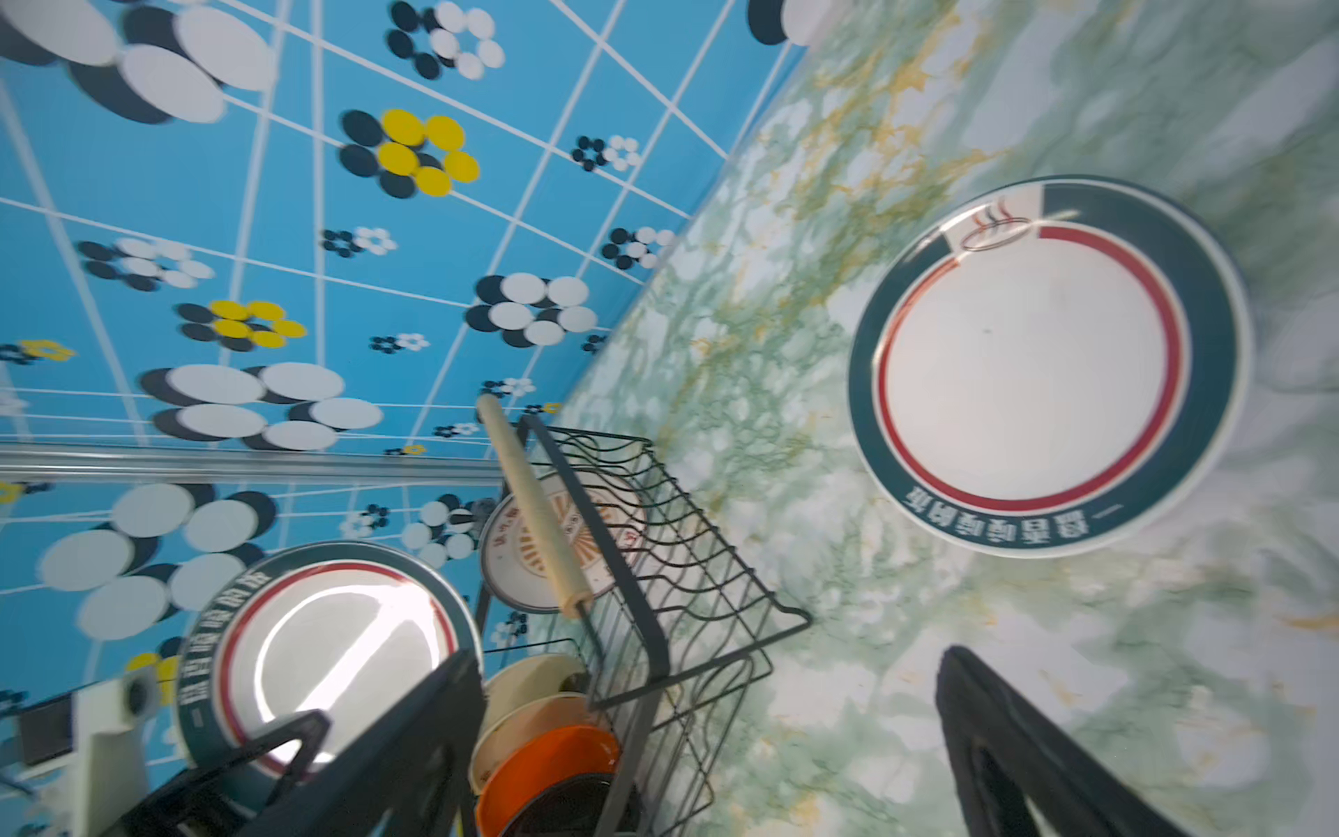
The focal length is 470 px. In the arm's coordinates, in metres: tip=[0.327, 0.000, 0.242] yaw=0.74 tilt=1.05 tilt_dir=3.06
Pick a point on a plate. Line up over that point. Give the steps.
Plate: pixel (1048, 379)
Going straight down, the gripper lands at: (1053, 577)
Offset right in the picture ≈ 0.014 m
Offset up in the picture ≈ 0.095 m
Picture right, in the arm's axes = (cos(yaw), sin(yaw)) = (cos(0.74), sin(0.74)) = (0.738, 0.674)
Picture up, in the arm's axes = (-sin(yaw), cos(yaw)) = (-0.674, 0.738)
Move = offset right × picture right + offset up × picture up = 0.014 × (0.738, 0.674) + 0.095 × (-0.674, 0.738) = (-0.054, 0.080) m
Target = tip + move = (0.327, 0.000) + (-0.054, 0.080) = (0.273, 0.080) m
Length of the move = √((-0.054)² + 0.080²) = 0.097 m
Lined up before the move (within 0.02 m)? 0.097 ≥ 0.02, so no
